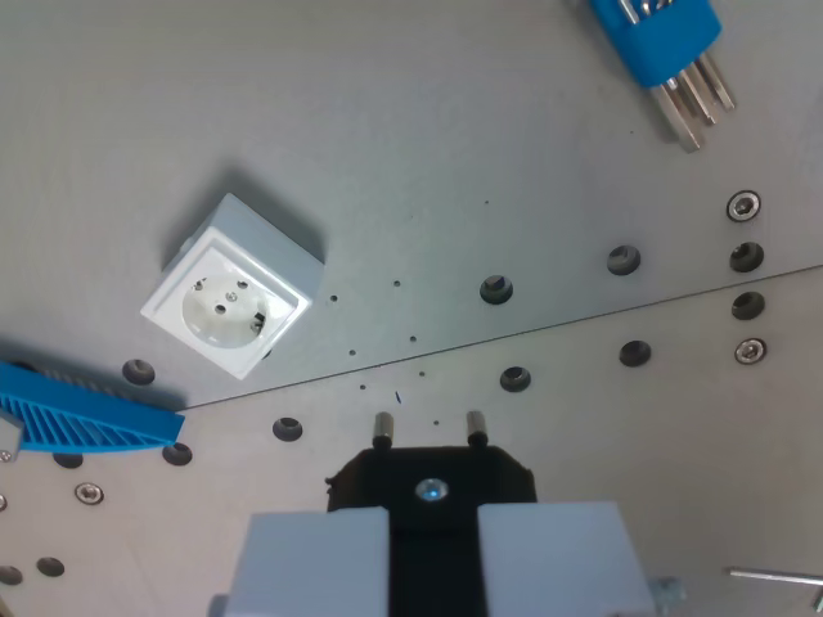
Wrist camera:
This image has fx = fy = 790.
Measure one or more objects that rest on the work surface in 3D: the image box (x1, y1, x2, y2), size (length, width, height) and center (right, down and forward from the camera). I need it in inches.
- white power socket: [140, 194, 324, 379], [2.4, 2.4, 2.0], [-3.5, -0.5, 15.7] in

